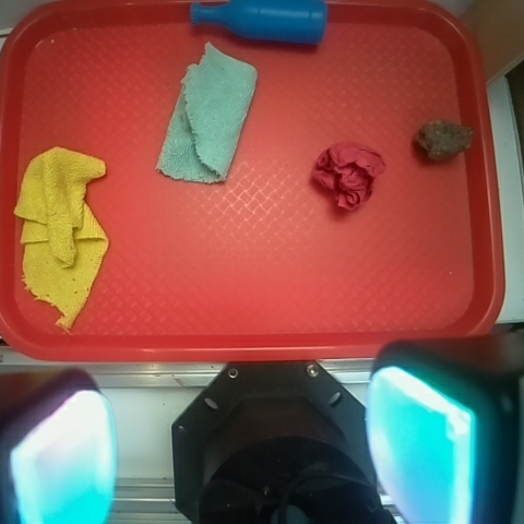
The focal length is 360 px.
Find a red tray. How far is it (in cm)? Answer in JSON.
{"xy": [260, 317], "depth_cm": 28.7}
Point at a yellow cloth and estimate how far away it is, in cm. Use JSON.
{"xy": [61, 231], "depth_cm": 26.3}
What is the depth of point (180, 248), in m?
0.29
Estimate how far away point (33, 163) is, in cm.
26.8
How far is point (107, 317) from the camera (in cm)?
28.4
